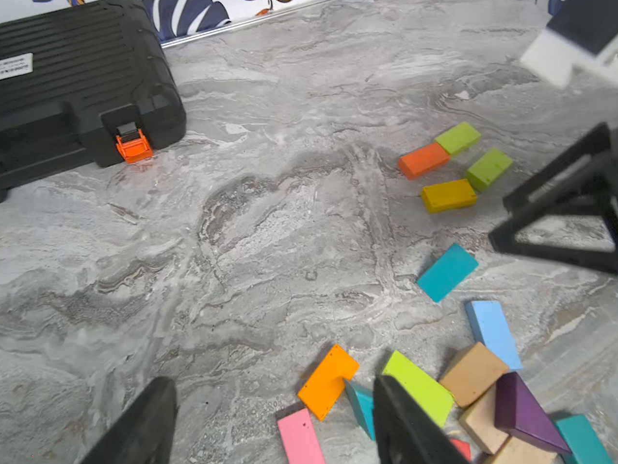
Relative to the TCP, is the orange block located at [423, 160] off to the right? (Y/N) Y
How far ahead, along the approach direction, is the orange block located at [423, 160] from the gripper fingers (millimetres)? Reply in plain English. Looking down the gripper's axis, the fingertips are behind the orange block located at [423, 160] by 344 mm.
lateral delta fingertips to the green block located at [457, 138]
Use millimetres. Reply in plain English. Measured sideways from the fingers, the position of the green block located at [457, 138] is 246 mm to the right.
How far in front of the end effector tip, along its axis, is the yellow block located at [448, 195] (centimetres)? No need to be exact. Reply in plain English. The yellow block located at [448, 195] lies ahead of the gripper tips, along the gripper axis, by 30 cm.
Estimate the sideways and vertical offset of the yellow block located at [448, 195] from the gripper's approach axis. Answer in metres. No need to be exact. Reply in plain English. Aligning the claw with the yellow block located at [448, 195] in gripper coordinates takes 0.21 m to the right and 0.08 m down.
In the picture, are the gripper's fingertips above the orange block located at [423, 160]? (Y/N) N.
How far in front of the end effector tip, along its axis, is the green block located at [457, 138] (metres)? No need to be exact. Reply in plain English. The fingertips would draw level with the green block located at [457, 138] after a forward move of 0.37 m.
